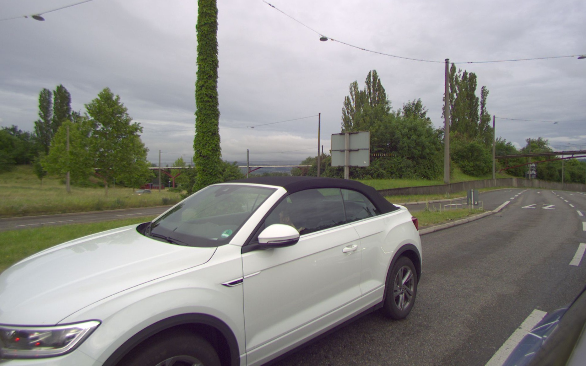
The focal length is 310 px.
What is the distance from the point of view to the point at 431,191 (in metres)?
26.0

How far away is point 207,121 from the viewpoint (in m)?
14.1

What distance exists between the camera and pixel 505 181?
57.5 m

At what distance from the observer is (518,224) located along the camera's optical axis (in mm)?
10877

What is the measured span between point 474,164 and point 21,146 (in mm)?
99764

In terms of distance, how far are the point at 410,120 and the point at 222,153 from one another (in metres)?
25.3

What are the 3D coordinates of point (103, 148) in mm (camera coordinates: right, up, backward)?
(-19326, 3422, -31472)

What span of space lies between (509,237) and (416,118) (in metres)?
30.2

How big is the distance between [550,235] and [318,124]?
35.3 m

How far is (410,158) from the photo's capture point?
3310cm

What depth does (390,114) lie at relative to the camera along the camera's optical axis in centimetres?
4090

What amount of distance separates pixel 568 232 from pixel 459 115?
214ft

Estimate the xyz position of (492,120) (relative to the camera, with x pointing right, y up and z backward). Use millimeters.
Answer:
(41228, 12441, -64928)

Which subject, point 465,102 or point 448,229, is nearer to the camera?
point 448,229

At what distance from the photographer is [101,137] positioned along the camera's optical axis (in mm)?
31184

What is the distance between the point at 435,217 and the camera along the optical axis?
11420 mm

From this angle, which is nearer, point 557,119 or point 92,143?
point 92,143

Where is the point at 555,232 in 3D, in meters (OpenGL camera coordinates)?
(7.70, -1.39, -9.30)

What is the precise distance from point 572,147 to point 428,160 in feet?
148

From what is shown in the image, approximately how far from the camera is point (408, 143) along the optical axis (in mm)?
32493

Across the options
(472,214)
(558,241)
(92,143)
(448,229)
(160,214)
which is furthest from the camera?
(92,143)

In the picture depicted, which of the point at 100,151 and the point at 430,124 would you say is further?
the point at 430,124

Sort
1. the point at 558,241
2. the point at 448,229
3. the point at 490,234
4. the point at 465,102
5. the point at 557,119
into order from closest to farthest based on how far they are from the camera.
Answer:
the point at 558,241 → the point at 490,234 → the point at 448,229 → the point at 557,119 → the point at 465,102
